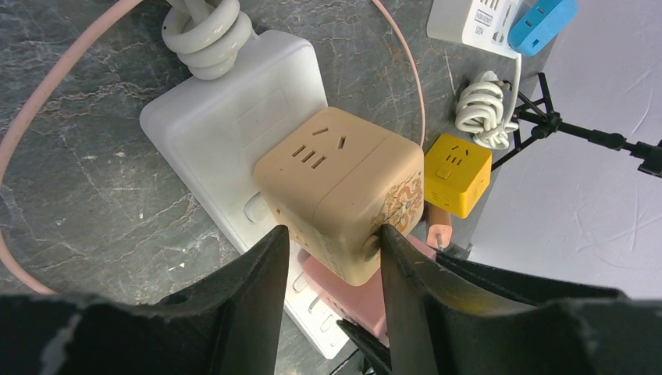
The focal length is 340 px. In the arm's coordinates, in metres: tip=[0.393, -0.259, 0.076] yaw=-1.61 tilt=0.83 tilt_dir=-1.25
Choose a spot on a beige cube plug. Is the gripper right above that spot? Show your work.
Beige cube plug: at (343, 187)
Where the gripper would land: (331, 230)
Error right in the image ≈ 0.001 m
Error up in the image ≈ 0.026 m
Image right, in the arm's axes = (cos(yaw), sin(yaw)) = (cos(-1.61), sin(-1.61)) = (-0.039, -0.999)
Image up, in the arm's axes = (-sin(yaw), cos(yaw)) = (0.999, -0.039)
Move = error right × image right + error up × image up = 0.001 × (-0.039, -0.999) + 0.026 × (0.999, -0.039) = (0.026, -0.002) m
Goal = tip + move = (0.393, -0.259) + (0.026, -0.002) = (0.419, -0.261) m
Distance to move = √(0.026² + (-0.002)²) = 0.026 m
Lined up (within 0.02 m)? 0.026 ≥ 0.02, so no
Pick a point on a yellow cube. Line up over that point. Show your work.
Yellow cube: at (457, 173)
Where the gripper would land: (331, 230)
Error right in the image ≈ 0.214 m
Error up in the image ≈ -0.086 m, after correcting for the viewing angle (in raw pixels, the point is above the landing spot)
Image right, in the arm's axes = (cos(yaw), sin(yaw)) = (cos(-1.61), sin(-1.61)) = (-0.039, -0.999)
Image up, in the arm's axes = (-sin(yaw), cos(yaw)) = (0.999, -0.039)
Move = error right × image right + error up × image up = 0.214 × (-0.039, -0.999) + (-0.086) × (0.999, -0.039) = (-0.094, -0.210) m
Goal = tip + move = (0.393, -0.259) + (-0.094, -0.210) = (0.299, -0.469) m
Distance to move = √((-0.094)² + (-0.210)²) = 0.230 m
Lined up before moving (within 0.02 m)? 0.230 ≥ 0.02, so no
